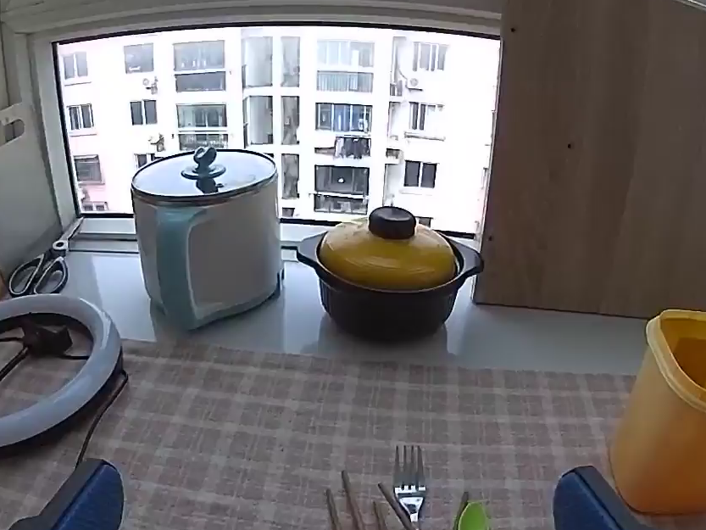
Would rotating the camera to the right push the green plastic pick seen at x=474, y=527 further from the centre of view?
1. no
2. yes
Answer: 1
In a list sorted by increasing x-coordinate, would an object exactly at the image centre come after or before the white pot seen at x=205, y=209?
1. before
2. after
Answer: 2
